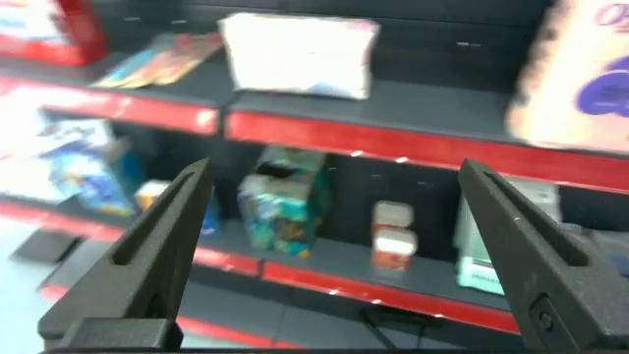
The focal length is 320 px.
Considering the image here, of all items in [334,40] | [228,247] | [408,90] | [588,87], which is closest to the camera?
[588,87]

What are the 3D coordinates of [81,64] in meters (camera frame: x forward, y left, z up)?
(0.559, 0.403, 0.204)

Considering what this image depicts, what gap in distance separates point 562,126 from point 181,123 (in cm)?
49.3

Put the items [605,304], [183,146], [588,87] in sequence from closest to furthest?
[605,304]
[588,87]
[183,146]

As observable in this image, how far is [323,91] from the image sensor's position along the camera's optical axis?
1.543ft

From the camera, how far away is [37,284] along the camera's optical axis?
3.771 ft

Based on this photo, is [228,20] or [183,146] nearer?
[228,20]

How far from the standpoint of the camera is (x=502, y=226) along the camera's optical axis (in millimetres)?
98

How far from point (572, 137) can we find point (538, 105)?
54 mm

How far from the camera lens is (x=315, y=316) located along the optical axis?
3.181 ft

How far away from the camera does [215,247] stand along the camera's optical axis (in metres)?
0.730

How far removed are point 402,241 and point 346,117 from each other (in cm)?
34.3

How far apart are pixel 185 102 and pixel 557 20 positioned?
0.467 meters

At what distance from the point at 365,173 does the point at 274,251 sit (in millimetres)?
293

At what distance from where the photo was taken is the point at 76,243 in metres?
1.231

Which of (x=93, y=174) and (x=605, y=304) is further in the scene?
(x=93, y=174)

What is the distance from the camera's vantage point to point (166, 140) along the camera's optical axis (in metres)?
0.900

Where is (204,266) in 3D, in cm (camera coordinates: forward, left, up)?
(106.2, 35.7, -27.6)

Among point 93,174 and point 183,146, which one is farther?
point 183,146

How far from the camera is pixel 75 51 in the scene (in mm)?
542

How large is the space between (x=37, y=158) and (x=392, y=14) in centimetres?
88.9

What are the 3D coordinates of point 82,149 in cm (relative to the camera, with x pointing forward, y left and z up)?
(69.9, 50.1, 7.0)

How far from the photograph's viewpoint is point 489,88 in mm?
499
